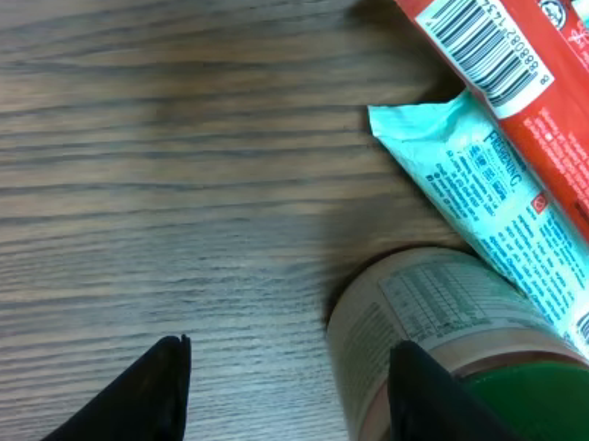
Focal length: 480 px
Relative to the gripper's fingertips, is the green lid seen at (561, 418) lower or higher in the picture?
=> lower
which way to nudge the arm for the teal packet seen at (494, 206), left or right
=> right
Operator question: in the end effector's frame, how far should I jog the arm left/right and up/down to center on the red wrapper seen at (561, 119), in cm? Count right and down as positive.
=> [6.4, -4.0]
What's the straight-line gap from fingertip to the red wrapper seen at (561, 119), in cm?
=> 8.4
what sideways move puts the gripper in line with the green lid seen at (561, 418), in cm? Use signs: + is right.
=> 5.1
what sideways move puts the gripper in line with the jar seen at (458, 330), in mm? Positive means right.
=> 40
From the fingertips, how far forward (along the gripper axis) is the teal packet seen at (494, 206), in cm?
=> 4.8
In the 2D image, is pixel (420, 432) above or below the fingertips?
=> below
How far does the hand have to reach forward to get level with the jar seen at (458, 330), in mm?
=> 18
